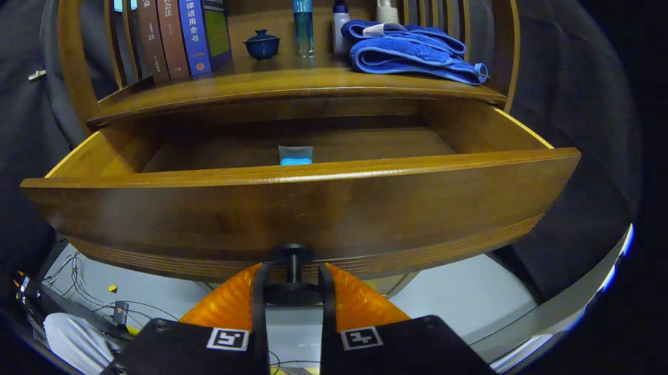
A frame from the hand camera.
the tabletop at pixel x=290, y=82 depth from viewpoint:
22cm.
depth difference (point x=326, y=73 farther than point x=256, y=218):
14cm.
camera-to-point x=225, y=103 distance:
20cm.
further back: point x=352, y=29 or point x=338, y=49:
Point x=338, y=49.
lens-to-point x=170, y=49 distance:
27cm.
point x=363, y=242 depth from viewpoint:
14cm.
